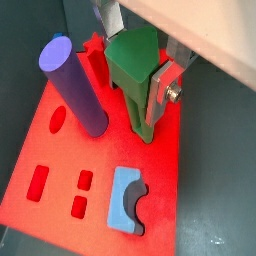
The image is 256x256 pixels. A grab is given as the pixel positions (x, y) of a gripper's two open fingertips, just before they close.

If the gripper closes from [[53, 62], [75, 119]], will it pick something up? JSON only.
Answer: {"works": true}

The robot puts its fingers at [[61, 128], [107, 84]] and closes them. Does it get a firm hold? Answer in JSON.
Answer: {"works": false, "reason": "misses"}

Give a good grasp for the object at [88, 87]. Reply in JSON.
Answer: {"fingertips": [[49, 101], [92, 62]]}

